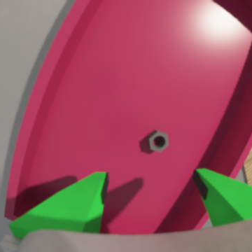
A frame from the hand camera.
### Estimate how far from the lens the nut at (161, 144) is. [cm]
Approx. 12.5 cm

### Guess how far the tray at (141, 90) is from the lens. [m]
Approx. 0.118 m

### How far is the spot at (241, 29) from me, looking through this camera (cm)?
Approx. 11.4 cm

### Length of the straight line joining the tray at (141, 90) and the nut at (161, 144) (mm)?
Approx. 40 mm

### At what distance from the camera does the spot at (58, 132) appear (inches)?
Approx. 4.7 in

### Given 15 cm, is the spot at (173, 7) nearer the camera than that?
Yes

